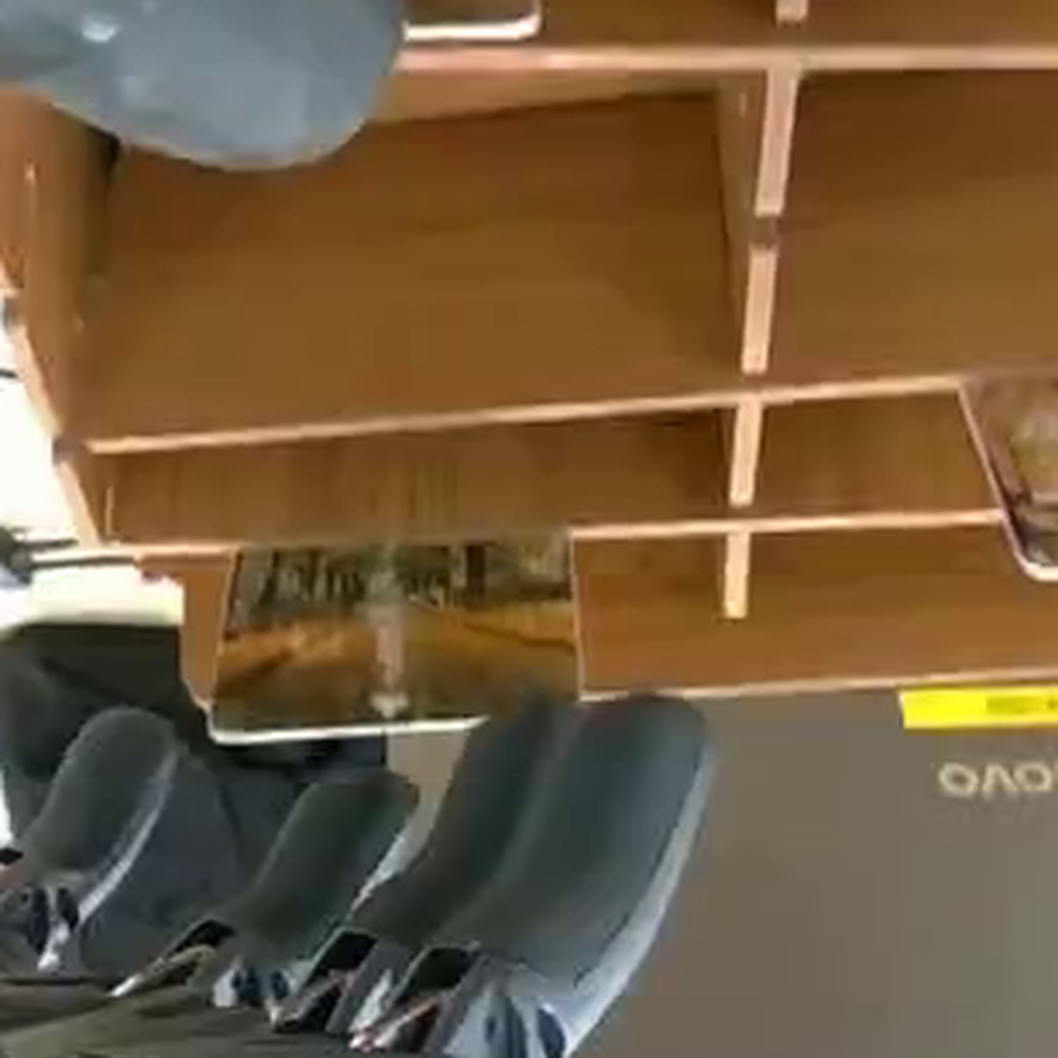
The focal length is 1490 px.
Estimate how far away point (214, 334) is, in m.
0.23
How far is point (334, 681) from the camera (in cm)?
22.0
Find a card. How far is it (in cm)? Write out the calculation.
Position in the image: (417, 637)
Endpoints: (222, 646), (576, 632)
Size in the image = √((576 − 222)² + (646 − 632)²) = 354 px
Real size ≈ 5.3 cm
Distance from the camera = focal length × real size / size in the image = 1490 × 5.3 / 354 = 22.3 cm
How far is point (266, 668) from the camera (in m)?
0.22
